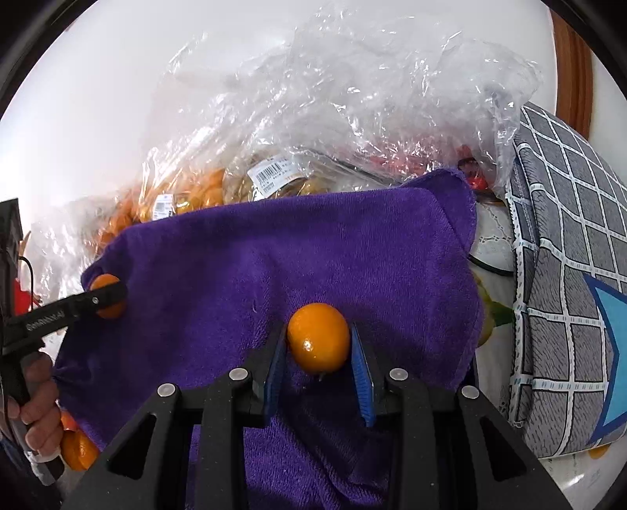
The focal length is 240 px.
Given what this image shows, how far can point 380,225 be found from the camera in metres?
0.16

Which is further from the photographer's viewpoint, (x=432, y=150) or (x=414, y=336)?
(x=432, y=150)

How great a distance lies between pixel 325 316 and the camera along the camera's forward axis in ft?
0.36

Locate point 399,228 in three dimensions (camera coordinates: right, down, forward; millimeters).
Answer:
(53, -25, 150)

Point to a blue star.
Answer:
(621, 359)

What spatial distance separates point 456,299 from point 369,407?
0.224ft

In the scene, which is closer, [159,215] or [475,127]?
[475,127]

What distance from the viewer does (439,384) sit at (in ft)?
0.27

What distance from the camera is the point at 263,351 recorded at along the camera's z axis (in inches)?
3.58

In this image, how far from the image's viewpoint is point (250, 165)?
0.22 meters

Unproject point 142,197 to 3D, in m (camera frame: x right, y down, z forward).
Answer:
(-0.260, -0.102, 0.279)

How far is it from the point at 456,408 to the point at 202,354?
0.15 meters

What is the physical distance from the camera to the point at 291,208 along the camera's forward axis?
0.17 meters

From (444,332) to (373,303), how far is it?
5.0cm

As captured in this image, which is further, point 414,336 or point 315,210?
point 315,210

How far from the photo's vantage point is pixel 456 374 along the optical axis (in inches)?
3.11

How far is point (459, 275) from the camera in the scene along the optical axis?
0.11 m

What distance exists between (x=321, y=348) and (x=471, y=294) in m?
0.07
